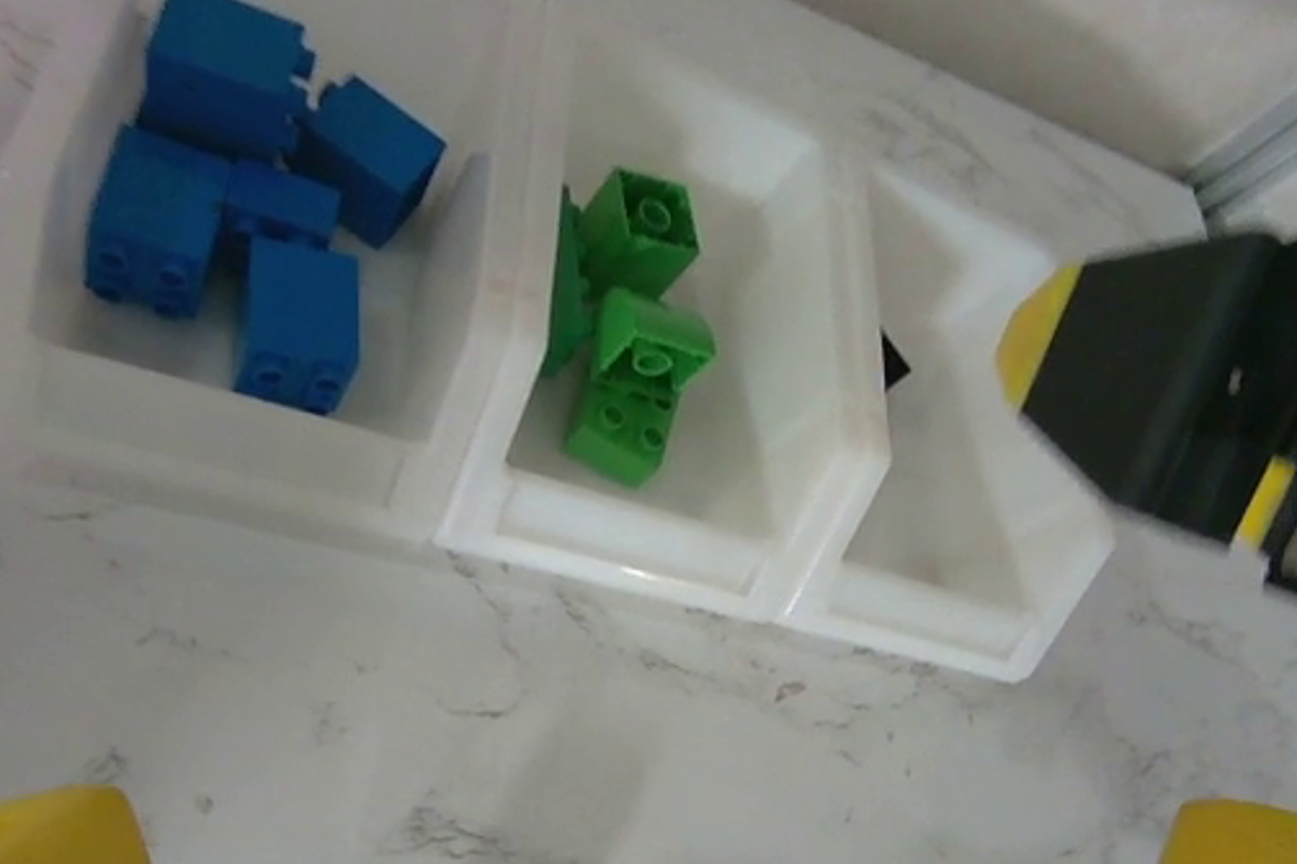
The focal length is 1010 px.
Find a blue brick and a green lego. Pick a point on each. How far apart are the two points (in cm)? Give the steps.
Blue brick: at (297, 362), depth ~ 29.2 cm
Green lego: at (640, 241), depth ~ 35.7 cm
Offset across the image ~ 11.3 cm
Depth offset = 35.7 - 29.2 = 6.5 cm
Distance = sqrt(offset across the image**2 + depth offset**2) = sqrt(11.3**2 + 6.5**2) = 13.0 cm
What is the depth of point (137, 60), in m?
0.284
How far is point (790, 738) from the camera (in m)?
0.365
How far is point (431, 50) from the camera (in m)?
0.333
